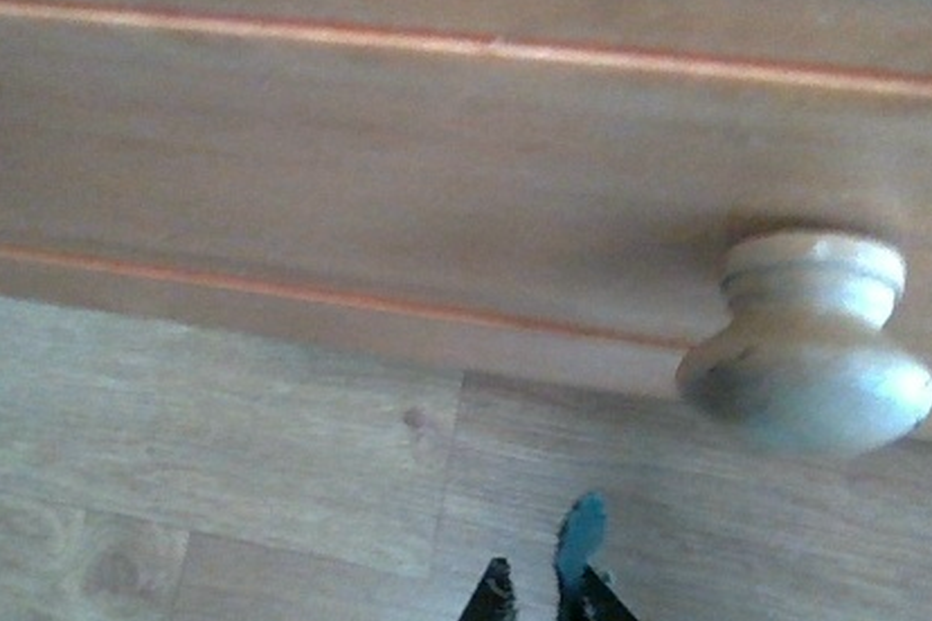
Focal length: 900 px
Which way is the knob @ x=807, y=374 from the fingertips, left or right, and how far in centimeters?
It comes to 2.4 centimetres to the right.

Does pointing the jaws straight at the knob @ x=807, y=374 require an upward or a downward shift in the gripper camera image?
Nudge it up.

